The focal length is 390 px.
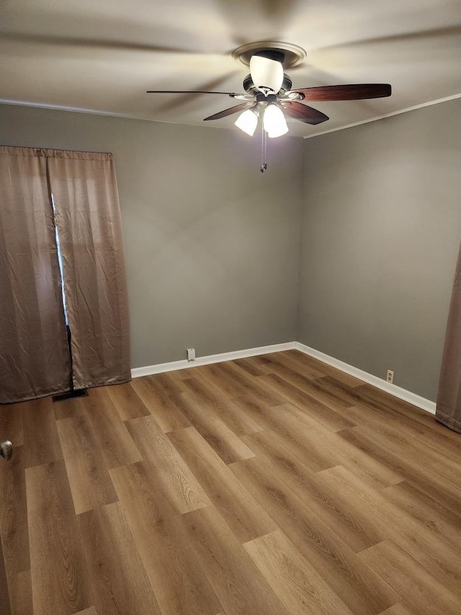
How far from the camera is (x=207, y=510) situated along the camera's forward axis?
2150 millimetres

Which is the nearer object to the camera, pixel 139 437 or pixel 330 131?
pixel 139 437

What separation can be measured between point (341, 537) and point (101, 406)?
2.18 metres

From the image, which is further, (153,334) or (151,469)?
(153,334)

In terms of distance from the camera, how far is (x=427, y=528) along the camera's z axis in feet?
6.64

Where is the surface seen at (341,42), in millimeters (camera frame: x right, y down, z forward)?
(549, -1316, 1926)

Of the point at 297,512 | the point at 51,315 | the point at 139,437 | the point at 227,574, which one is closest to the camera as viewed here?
the point at 227,574

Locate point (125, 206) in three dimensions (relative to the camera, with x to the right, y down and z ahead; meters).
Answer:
(-0.98, -0.94, 3.61)

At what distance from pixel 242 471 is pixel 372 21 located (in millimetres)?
2489

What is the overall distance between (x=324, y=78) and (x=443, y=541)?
2729mm

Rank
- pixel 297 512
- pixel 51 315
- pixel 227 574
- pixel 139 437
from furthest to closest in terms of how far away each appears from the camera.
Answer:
1. pixel 51 315
2. pixel 139 437
3. pixel 297 512
4. pixel 227 574

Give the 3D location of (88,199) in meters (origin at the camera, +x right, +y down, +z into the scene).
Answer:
(-1.23, -0.94, 3.36)

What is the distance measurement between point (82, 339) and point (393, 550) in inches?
112

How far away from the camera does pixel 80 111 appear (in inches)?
128

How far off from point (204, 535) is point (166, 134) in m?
3.28

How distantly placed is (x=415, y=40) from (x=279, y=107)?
71 centimetres

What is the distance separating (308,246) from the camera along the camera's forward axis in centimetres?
443

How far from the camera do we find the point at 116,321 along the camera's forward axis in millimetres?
3643

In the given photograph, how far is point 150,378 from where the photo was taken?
3904mm

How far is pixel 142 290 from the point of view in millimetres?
3818

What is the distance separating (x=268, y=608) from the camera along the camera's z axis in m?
1.61

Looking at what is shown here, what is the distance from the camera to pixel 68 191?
3.28 metres

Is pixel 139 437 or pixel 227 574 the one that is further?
pixel 139 437
